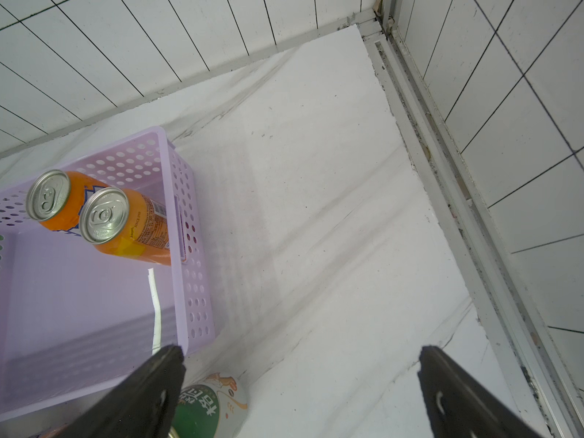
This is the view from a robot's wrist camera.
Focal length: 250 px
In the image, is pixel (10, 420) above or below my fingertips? Below.
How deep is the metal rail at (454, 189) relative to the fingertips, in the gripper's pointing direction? 24.4 centimeters.
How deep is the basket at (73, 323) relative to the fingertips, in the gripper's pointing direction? 17.5 centimeters.
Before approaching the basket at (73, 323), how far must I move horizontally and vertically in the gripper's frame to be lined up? Left: 31.4 centimeters; down: 17.9 centimeters.
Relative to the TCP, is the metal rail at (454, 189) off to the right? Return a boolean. True
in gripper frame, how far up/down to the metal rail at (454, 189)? Down: 2.4 centimeters.
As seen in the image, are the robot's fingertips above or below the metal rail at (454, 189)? Below.
